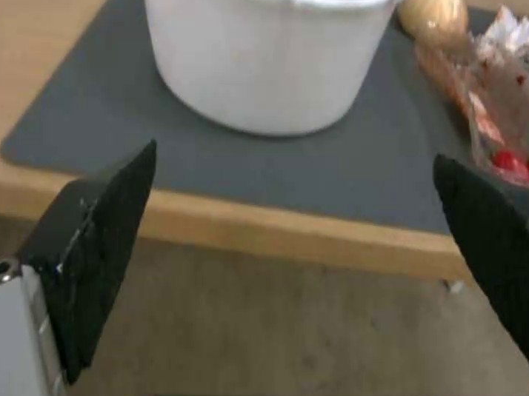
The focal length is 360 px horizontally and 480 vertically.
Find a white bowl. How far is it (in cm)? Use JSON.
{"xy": [266, 21], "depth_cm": 22.5}
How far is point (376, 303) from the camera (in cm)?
116.1
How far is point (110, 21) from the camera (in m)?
0.354
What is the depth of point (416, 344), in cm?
109.3
